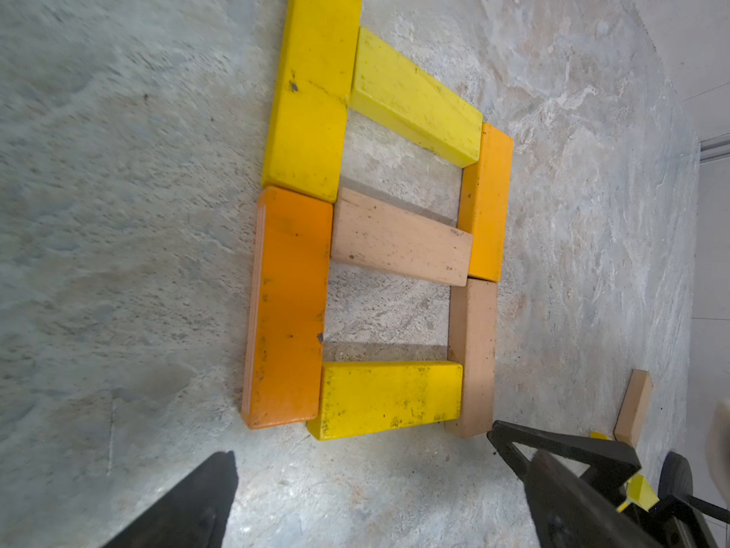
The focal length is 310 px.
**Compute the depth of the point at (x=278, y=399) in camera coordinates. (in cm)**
Estimated at 11.8 centimetres.

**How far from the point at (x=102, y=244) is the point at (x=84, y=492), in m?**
~0.074 metres

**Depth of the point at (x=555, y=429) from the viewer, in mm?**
Close to 254 millimetres.

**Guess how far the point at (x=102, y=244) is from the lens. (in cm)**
The point at (x=102, y=244) sits about 10.4 centimetres away.

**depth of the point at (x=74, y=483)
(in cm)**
Estimated at 9.7 centimetres.

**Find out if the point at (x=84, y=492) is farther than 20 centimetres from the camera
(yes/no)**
No.

